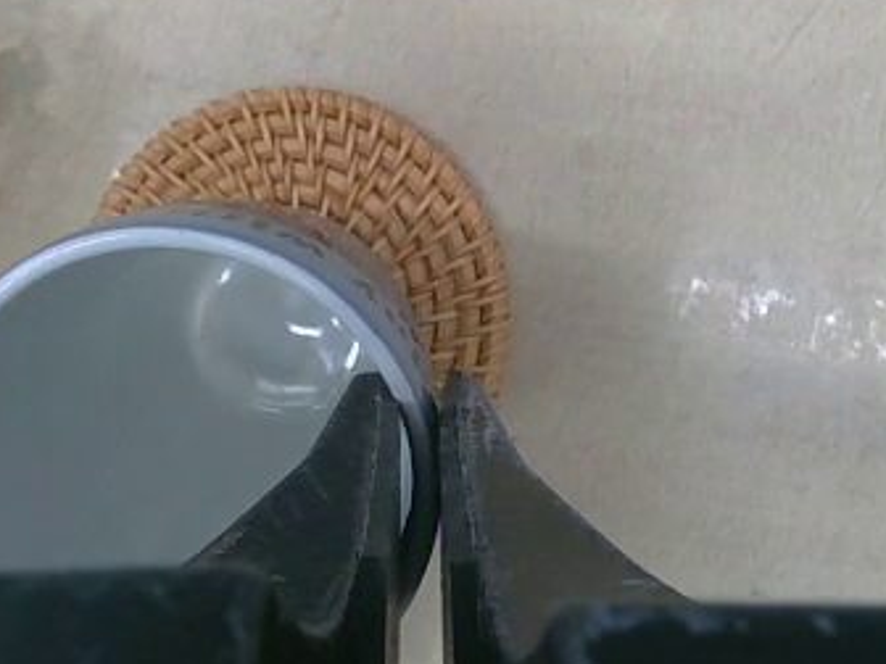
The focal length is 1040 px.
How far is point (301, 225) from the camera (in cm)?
14.3
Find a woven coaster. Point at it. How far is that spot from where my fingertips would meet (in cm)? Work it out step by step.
Where the fingertips would meet: pixel (422, 399), depth ~ 14.9 cm
Woven coaster: pixel (315, 151), depth ~ 22.4 cm
Ahead = object depth - fingertip depth = 22.4 - 14.9 = 7.5 cm
Right of the fingertips ~ -2.4 cm
Down from the fingertips ~ -4.4 cm
Total distance = sqrt(ahead**2 + right**2 + down**2) = sqrt(7.5**2 + (-2.4)**2 + (-4.4)**2) = 9.0 cm
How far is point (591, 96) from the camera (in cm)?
22.1
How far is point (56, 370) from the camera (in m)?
0.152
